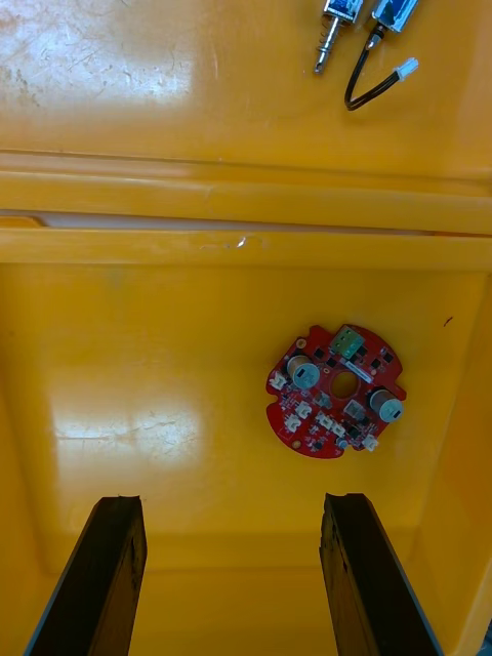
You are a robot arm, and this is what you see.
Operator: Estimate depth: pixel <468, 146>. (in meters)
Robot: 0.214 meters.
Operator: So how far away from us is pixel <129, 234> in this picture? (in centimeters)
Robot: 15.9 centimeters.
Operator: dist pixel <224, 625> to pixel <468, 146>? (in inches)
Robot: 14.0 inches.
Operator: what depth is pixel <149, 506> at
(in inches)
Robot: 11.7 inches.
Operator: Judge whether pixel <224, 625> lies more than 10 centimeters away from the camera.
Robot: Yes.
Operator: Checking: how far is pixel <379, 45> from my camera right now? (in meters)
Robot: 0.194 meters.
